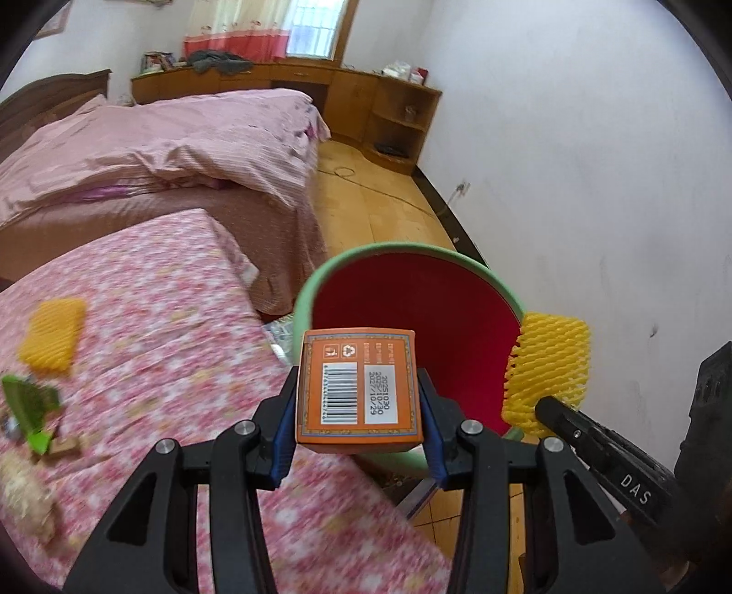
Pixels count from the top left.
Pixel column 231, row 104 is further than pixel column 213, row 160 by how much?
roughly 61.0cm
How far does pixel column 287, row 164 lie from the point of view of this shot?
roughly 59.2cm
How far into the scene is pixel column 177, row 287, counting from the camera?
roughly 22.7cm
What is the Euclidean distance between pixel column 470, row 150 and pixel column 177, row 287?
roughly 166.5cm
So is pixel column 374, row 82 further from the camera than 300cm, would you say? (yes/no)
no
